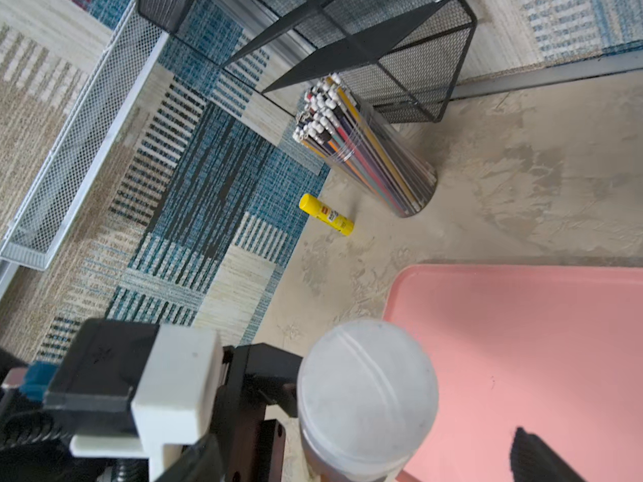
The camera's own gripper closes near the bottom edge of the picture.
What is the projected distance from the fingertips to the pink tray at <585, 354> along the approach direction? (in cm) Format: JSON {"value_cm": 15.8}
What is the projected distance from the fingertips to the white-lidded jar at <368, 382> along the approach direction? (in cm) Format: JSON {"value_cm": 3.3}
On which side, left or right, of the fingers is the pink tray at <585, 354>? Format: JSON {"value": "right"}
